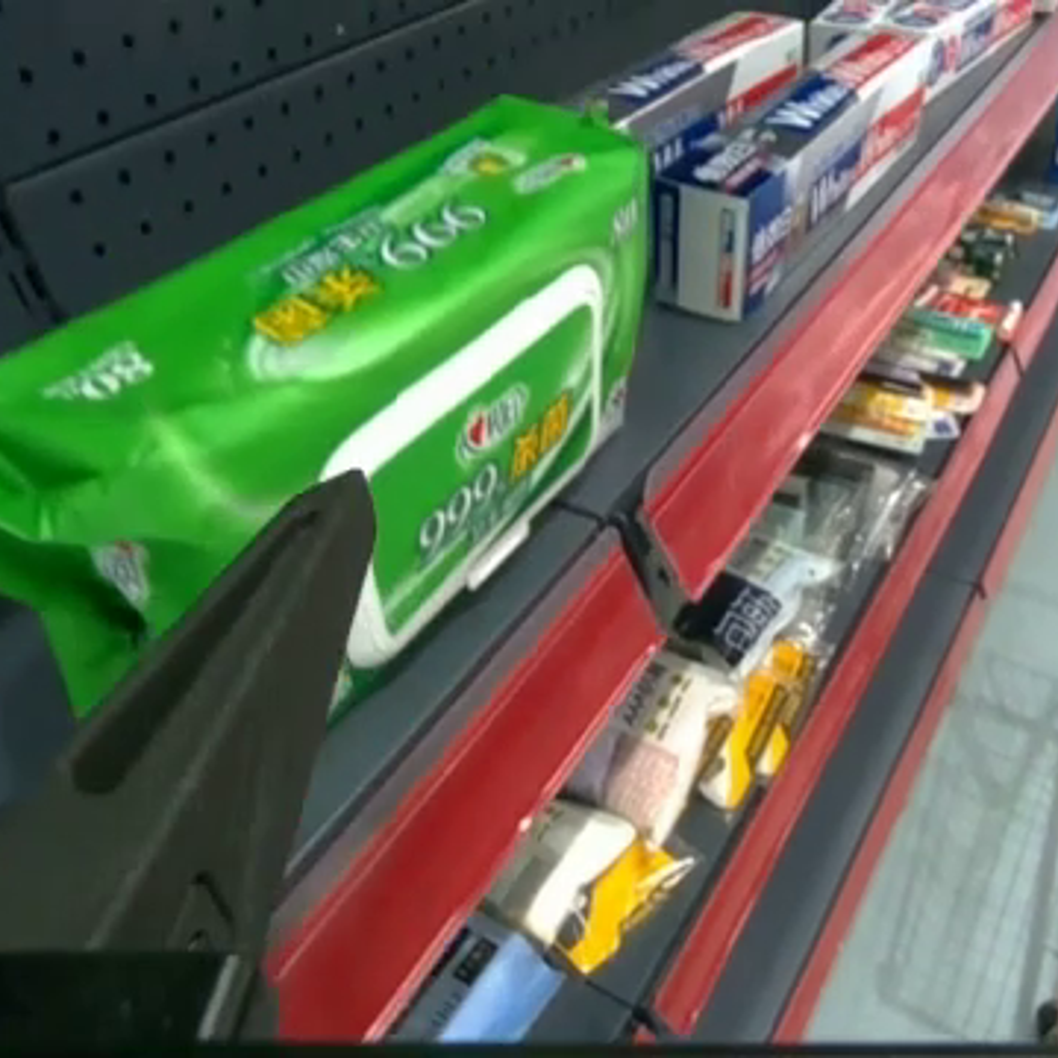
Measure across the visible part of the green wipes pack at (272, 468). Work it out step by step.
True span ≈ 19.0 cm
Edges: (21, 598), (646, 277)
Span in the image = √((646 − 21)² + (598 − 277)²) = 703 px
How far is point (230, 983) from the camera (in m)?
0.065
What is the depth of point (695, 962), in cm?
63.8
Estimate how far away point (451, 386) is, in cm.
23.3
